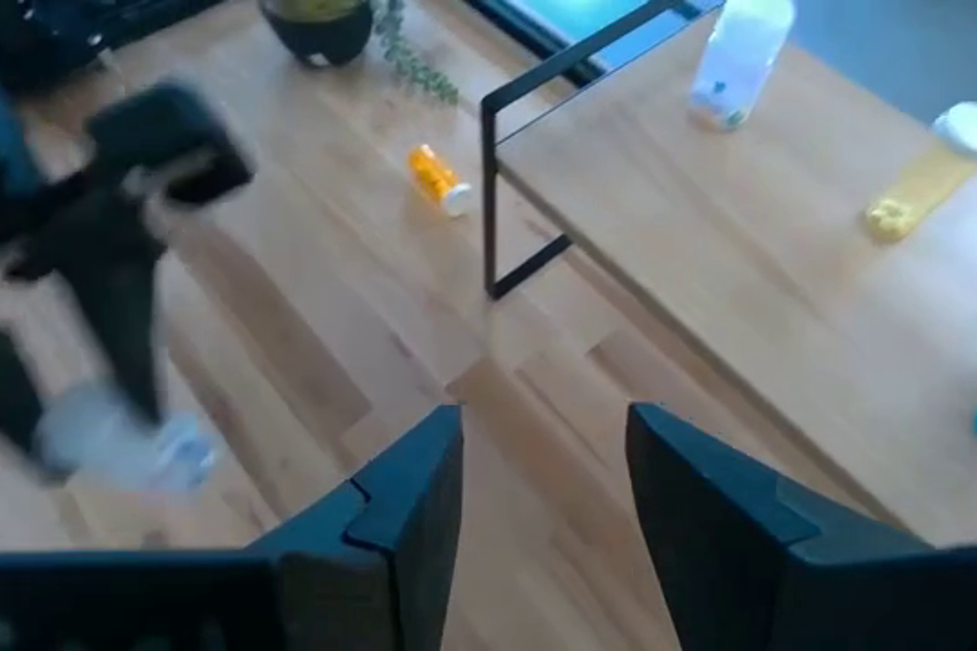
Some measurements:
**With depth held fixed, what translation aligns the gripper with the yellow bottle at (976, 129)?
A) 18 cm right, 5 cm up
B) 18 cm left, 5 cm down
C) 18 cm right, 5 cm down
D) 18 cm left, 5 cm up**
A

**How far is the white-capped bottle at (737, 75) laterally from where the fingertips are?
A) 11 cm left
B) 11 cm right**
B

**image from the wrist: is it up or down to get on the white-capped bottle at (737, 75)
A) down
B) up**
B

**Quick check: fingertips to the yellow bottle at (976, 129), along the approach axis, how far?
A) 65 cm
B) 32 cm
C) 15 cm**
C

**With 40 cm more along my pointing direction, would I still be short of the white-capped bottle at (737, 75)?
A) No
B) Yes**
A

